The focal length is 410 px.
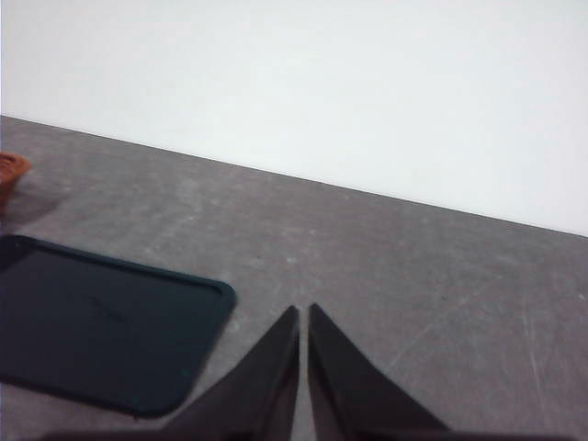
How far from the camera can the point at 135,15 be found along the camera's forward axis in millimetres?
680

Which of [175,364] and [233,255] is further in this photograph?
[233,255]

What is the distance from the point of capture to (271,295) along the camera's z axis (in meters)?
0.441

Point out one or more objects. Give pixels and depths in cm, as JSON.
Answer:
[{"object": "dark tray", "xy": [93, 322], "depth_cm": 36.2}]

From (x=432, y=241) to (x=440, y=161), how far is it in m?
0.164

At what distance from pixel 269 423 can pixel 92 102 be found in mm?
811

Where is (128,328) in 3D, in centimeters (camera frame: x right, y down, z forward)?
(-15.1, 9.5, 36.2)

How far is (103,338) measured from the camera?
0.348 meters

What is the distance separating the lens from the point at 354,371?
0.274ft

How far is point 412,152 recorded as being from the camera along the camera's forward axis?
708mm

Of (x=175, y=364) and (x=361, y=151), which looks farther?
(x=361, y=151)

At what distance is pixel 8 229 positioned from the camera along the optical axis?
46.9 centimetres

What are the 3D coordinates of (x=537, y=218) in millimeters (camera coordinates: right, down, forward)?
(411, -2, 723)

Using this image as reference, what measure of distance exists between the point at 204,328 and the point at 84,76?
1.907ft

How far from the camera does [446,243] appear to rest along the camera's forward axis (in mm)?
620

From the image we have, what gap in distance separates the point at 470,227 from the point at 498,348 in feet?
0.978

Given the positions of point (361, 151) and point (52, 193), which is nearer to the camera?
point (52, 193)

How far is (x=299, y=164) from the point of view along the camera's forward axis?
0.745m
